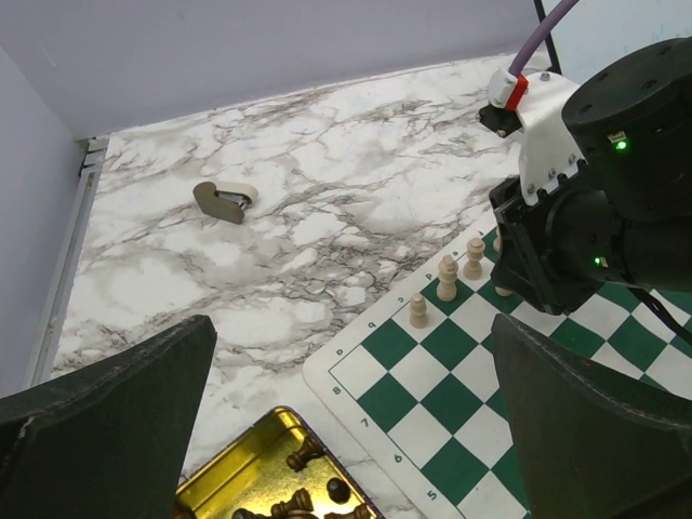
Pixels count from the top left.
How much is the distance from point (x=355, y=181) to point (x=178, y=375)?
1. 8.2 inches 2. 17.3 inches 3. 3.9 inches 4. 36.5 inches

2.

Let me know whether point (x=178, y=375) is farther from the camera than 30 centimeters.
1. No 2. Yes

1.

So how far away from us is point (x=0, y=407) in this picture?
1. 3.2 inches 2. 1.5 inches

1.

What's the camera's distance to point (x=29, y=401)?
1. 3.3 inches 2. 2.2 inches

1.

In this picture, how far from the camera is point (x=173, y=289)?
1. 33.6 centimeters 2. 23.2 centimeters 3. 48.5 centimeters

3.

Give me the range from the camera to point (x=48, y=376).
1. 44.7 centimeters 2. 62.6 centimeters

1.

